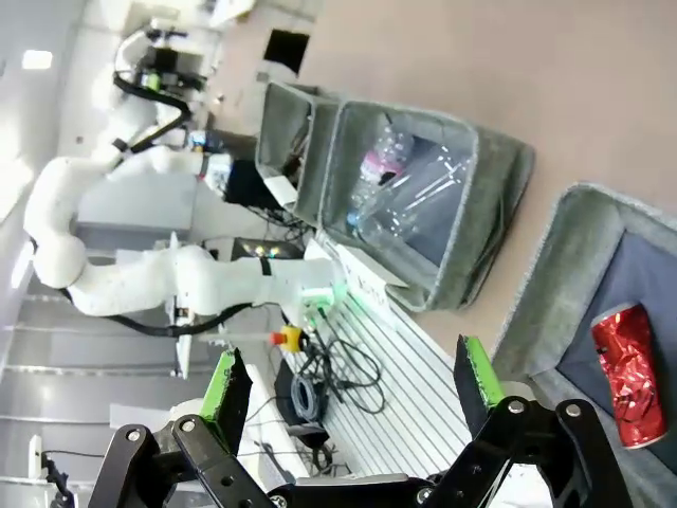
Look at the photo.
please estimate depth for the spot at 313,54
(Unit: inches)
35.1 in
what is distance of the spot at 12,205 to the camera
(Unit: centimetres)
261.7 cm
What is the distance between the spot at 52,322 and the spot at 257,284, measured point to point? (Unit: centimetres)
368.4 cm
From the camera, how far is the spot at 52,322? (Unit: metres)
3.217 m
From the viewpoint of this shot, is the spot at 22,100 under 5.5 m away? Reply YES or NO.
YES
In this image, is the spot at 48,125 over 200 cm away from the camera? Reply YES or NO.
YES
